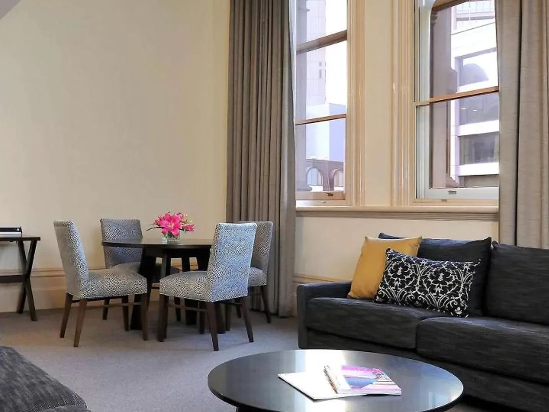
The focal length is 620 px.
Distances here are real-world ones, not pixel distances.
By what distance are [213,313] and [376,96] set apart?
6.93 ft

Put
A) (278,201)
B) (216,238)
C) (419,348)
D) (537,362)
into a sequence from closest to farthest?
(537,362) → (419,348) → (216,238) → (278,201)

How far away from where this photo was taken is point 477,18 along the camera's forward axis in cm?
445

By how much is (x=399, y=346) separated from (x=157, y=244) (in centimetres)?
197

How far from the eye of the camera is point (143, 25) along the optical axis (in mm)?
6275

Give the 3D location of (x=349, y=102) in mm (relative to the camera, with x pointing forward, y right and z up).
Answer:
(5131, 601, 816)

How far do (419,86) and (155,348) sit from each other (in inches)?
105

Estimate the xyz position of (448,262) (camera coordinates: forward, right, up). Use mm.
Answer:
(3510, 977, -324)

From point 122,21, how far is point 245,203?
82.5 inches

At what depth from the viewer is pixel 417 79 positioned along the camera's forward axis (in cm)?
470

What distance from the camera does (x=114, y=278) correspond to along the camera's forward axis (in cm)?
441

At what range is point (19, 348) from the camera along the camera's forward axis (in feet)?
13.3

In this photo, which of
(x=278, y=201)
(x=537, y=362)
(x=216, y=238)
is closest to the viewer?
(x=537, y=362)

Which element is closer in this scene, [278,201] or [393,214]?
[393,214]

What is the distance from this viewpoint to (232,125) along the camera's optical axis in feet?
20.7

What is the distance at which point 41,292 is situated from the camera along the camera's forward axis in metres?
5.66

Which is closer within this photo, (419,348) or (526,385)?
(526,385)

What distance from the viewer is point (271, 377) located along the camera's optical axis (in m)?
2.03

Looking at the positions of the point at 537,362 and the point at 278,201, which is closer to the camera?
the point at 537,362

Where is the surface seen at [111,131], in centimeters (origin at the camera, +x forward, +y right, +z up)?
(605, -156, 70)

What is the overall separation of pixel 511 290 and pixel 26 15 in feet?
15.3

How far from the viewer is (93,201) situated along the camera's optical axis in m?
5.92

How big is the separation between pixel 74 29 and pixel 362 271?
12.2 feet
